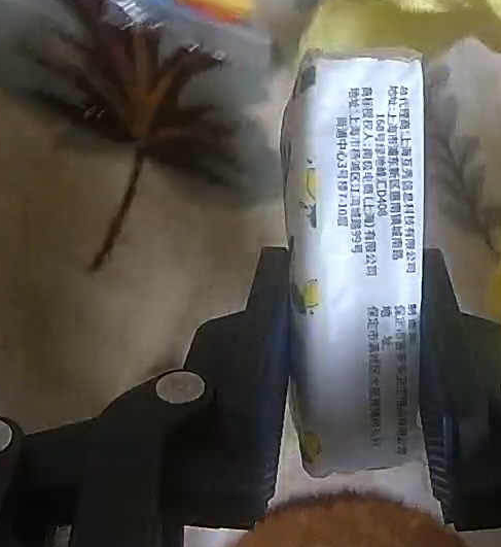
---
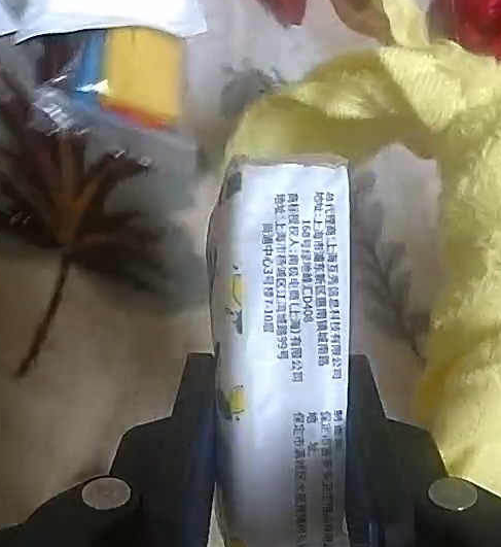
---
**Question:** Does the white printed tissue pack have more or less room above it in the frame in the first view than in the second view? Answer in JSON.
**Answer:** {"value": "less"}

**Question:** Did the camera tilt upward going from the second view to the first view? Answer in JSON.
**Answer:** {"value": "no"}

